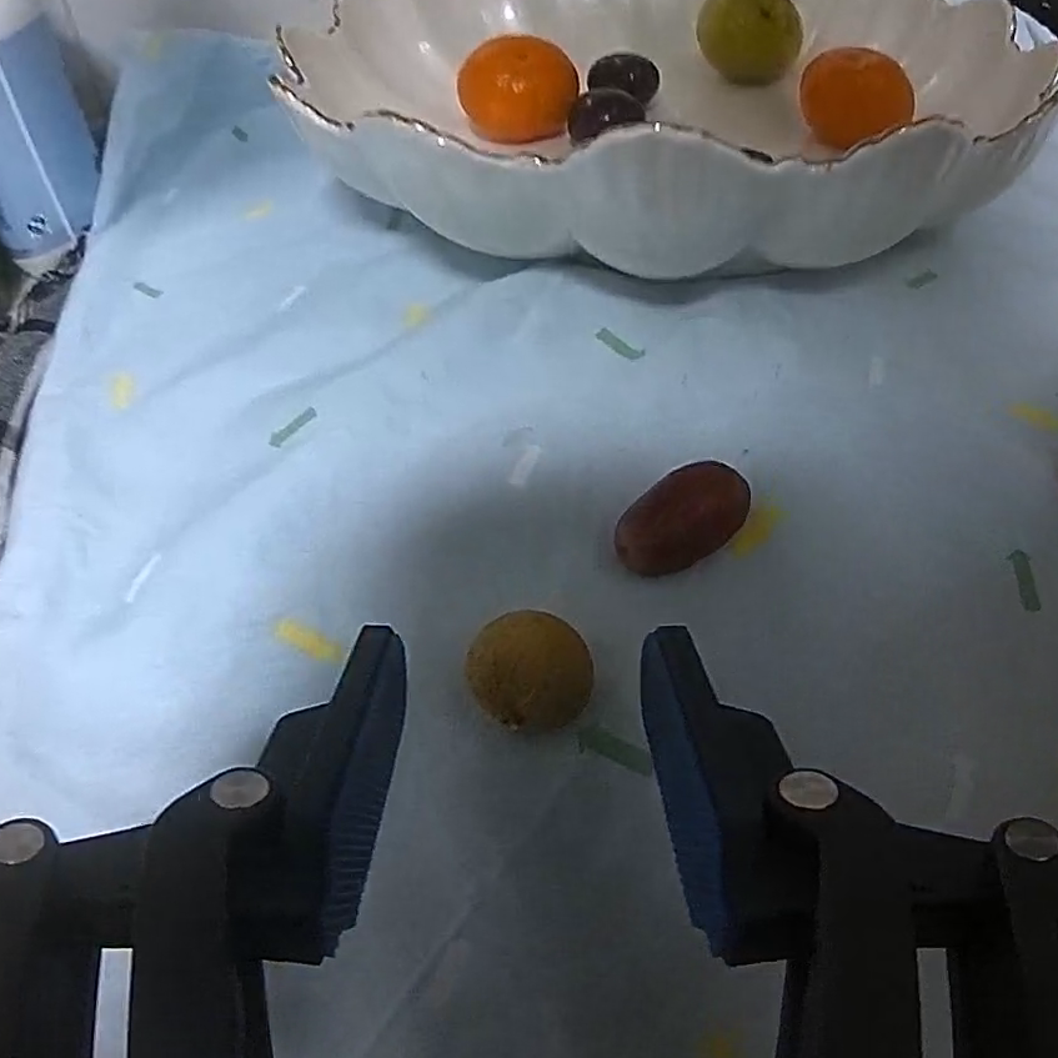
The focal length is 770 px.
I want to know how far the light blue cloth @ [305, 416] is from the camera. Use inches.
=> Around 7.7 in.
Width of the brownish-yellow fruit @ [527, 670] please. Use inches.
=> Around 0.9 in.
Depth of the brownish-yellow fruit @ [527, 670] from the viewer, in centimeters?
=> Around 12.9 cm.
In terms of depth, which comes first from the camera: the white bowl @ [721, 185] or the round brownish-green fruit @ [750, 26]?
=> The white bowl.
